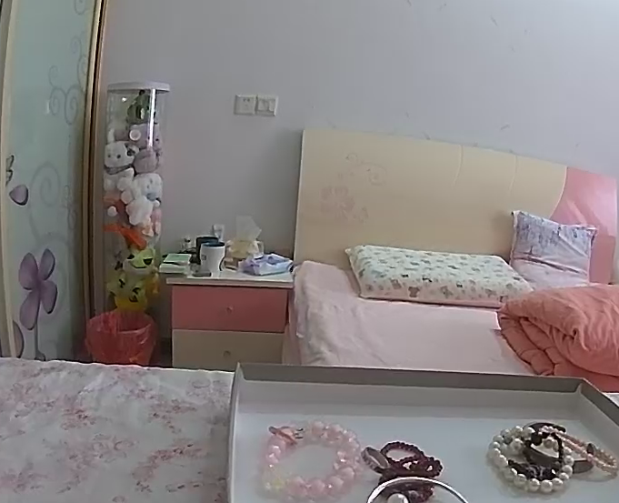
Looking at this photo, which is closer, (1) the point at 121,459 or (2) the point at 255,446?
(1) the point at 121,459

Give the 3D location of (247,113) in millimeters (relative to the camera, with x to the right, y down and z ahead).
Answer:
(-258, -588, 2302)

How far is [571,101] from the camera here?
7.784 ft

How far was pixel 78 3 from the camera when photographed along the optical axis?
189.7 centimetres

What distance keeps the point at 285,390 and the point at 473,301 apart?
1.626 m

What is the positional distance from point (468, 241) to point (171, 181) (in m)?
1.292

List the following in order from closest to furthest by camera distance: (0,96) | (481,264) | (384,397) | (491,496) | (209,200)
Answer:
(491,496) → (384,397) → (0,96) → (481,264) → (209,200)

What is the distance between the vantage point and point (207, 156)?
2.318m

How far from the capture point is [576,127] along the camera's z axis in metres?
2.397

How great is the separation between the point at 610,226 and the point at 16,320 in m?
2.497

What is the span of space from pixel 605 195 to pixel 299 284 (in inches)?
60.16

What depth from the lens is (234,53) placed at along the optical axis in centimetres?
225.2

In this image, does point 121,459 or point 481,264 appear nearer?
point 121,459

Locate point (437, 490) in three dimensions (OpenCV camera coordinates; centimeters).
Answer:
(8.6, 15.6, 33.9)

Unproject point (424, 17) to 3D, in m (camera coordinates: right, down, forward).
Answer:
(0.482, -1.046, 2.272)

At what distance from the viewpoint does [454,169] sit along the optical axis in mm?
2337

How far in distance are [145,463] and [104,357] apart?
1.721 metres

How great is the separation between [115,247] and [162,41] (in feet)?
2.938

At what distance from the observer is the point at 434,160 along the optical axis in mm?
2328

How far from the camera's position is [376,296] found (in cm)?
193.1

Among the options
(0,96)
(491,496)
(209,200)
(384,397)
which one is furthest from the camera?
(209,200)

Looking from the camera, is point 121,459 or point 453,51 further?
point 453,51

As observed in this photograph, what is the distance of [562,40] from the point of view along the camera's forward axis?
2.319 m
